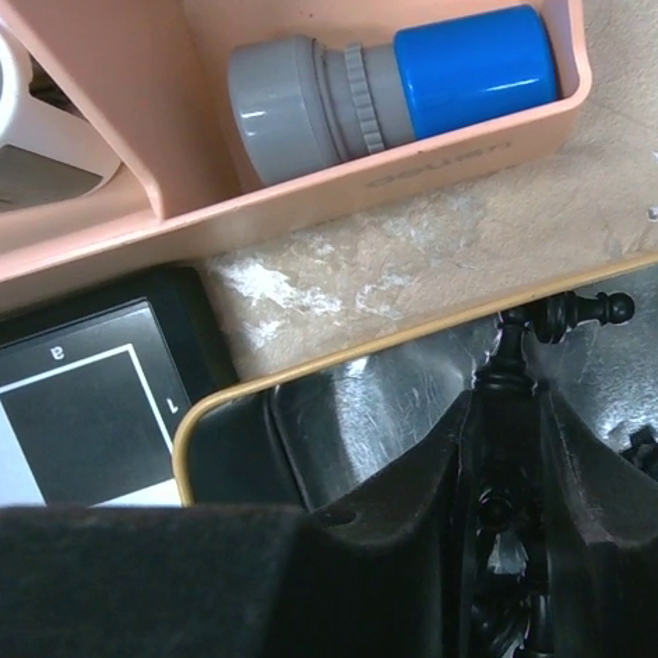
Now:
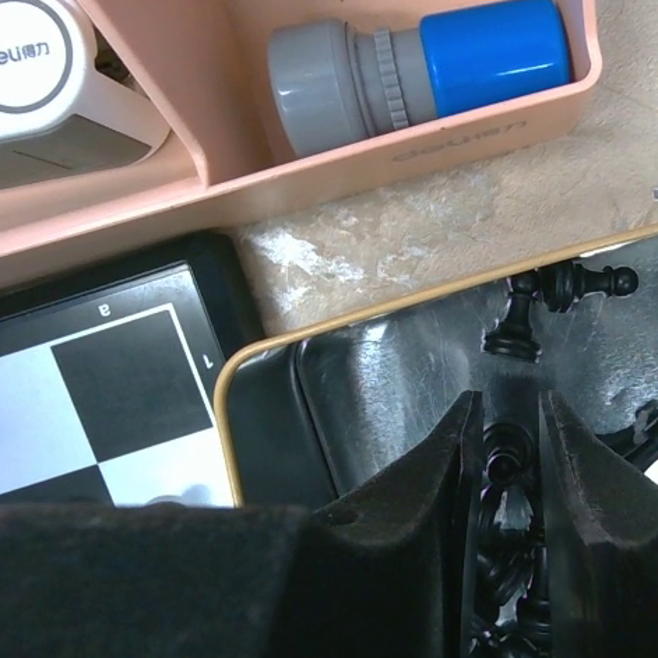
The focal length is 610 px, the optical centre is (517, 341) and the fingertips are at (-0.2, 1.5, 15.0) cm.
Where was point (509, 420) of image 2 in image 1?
[502, 458]
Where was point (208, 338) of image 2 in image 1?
[172, 381]
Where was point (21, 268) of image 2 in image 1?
out of view
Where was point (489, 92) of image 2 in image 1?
[470, 112]
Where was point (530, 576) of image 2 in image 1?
[526, 626]
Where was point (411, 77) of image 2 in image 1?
[385, 96]
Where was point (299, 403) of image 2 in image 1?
[275, 447]
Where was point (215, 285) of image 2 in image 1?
[179, 323]
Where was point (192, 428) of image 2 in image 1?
[156, 478]
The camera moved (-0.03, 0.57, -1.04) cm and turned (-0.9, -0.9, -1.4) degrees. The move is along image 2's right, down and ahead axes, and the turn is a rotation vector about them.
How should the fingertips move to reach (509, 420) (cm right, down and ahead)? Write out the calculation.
In image 1: (502, 458)
Lens distortion: small
Corrected for the turn = (502, 458) rotated by (0.9, 0.9, 1.4) degrees = (509, 448)
Shift in y = 448 − 420 = 28 px
Pixels from centre = 448 − 341 = 107 px
Depth = (focal length × move down − pixels from centre × move ahead) / shift = (610 × 0.57 − 107 × (-1.04)) / 28 = (347.7 − (-111.28)) / 28 = 458.98 / 28 = 16.4 cm
Right of the camera = (x − centre x) × depth / focal length = (509 − 517) × 16.4 / 610 = -0.2 cm
Down from the camera = (y − centre y) × depth / focal length = (420 − 341) × 16.4 / 610 = 2.1 cm
From the fingertips = (right, down, depth) − fingertips = (-0.2, 2.1, 16.4) − (-0.2, 1.5, 15.0) = (0.0, 0.6, 1.4) cm
Between the fingers? maybe
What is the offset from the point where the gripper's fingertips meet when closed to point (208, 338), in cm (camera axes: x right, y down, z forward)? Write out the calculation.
In image 1: (172, 381)
Lens distortion: small
Corrected for the turn = (172, 381) rotated by (0.9, 0.9, 1.4) degrees = (184, 363)
Shift in y = 363 − 338 = 25 px
Pixels from centre = 363 − 341 = 22 px
Depth = (focal length × move down − pixels from centre × move ahead) / shift = (610 × 0.57 − 22 × (-1.04)) / 25 = (347.7 − (-22.88)) / 25 = 370.58 / 25 = 14.8 cm
Right of the camera = (x − centre x) × depth / focal length = (208 − 517) × 14.8 / 610 = -7.5 cm
Down from the camera = (y − centre y) × depth / focal length = (338 − 341) × 14.8 / 610 = -0.1 cm
From the fingertips = (right, down, depth) − fingertips = (-7.5, -0.1, 14.8) − (-0.2, 1.5, 15.0) = (-7.3, -1.6, -0.2) cm
Between the fingers? no
